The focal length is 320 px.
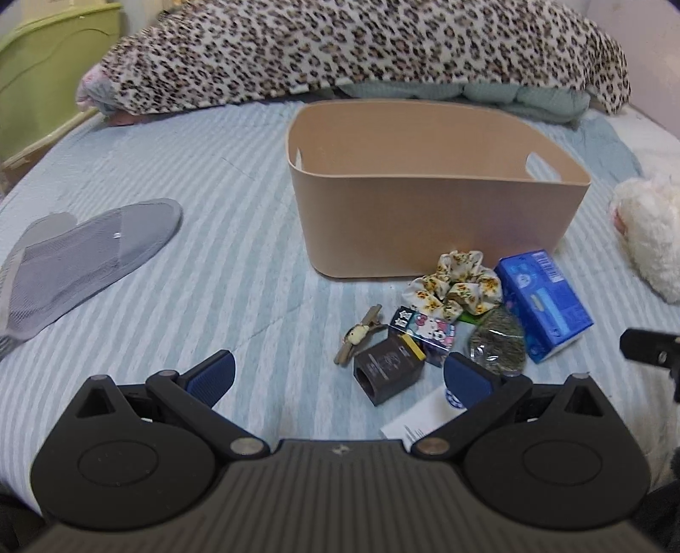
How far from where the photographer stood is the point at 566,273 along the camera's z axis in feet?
0.997

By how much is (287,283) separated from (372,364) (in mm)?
128

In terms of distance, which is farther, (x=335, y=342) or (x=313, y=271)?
(x=313, y=271)

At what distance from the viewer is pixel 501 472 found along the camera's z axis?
47 mm

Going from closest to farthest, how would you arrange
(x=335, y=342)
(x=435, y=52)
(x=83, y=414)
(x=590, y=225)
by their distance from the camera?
1. (x=83, y=414)
2. (x=335, y=342)
3. (x=590, y=225)
4. (x=435, y=52)

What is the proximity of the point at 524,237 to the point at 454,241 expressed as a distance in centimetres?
7.7

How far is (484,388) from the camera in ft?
0.332

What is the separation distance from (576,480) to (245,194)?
427 millimetres

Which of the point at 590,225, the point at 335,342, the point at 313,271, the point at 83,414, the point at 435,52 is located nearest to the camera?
the point at 83,414

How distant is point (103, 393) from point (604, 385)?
35.7 centimetres

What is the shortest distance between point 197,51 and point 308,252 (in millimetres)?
673

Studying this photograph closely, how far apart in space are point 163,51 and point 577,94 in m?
1.093

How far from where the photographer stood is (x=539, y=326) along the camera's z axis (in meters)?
0.225

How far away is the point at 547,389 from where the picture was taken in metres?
0.081

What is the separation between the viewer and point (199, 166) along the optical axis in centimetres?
46.0

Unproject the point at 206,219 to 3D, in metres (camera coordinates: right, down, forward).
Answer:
(-0.168, -0.073, 0.367)

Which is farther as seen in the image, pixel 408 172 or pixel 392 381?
pixel 408 172

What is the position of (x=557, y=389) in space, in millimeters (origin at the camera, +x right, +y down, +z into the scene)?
(68, 35, 79)

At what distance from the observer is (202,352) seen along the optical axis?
25.3cm

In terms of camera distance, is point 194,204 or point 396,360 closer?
point 396,360

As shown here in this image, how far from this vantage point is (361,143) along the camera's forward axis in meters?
0.394

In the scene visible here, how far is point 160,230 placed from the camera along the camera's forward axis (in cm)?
34.3

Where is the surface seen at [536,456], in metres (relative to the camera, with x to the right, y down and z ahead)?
(0.041, 0.037, 0.049)
